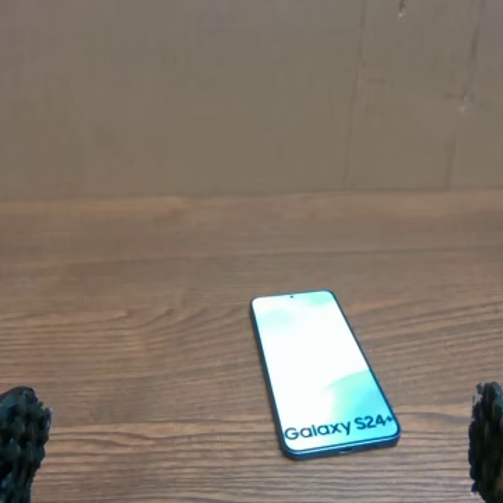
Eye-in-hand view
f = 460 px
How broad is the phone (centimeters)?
Roughly 7.3 centimetres.
